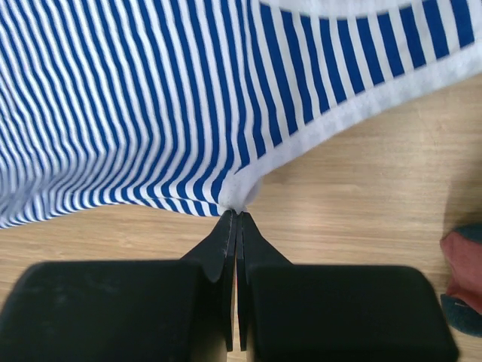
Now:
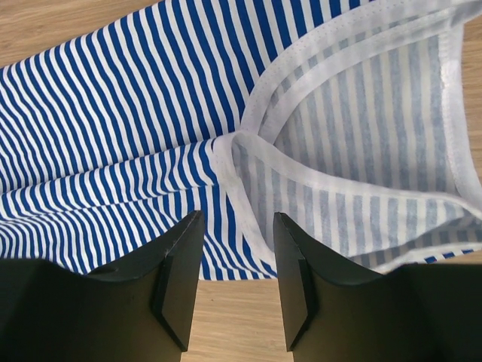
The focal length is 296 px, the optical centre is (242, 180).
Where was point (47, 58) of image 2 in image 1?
out of view
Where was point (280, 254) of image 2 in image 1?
on the gripper
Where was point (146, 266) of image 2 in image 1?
on the gripper
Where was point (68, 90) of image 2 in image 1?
out of view
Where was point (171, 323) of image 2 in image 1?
on the gripper
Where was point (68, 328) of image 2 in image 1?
on the gripper
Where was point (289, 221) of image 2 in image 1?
on the gripper
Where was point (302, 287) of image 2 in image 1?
on the gripper
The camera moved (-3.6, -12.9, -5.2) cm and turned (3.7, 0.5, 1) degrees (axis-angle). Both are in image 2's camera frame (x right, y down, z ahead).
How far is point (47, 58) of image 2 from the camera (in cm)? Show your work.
Match in image 1: out of view, so can't triangulate
Estimated depth: about 21.7 cm
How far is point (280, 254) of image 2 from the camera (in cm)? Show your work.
Match in image 1: it moves with the camera, so can't triangulate
Estimated depth: about 12.0 cm
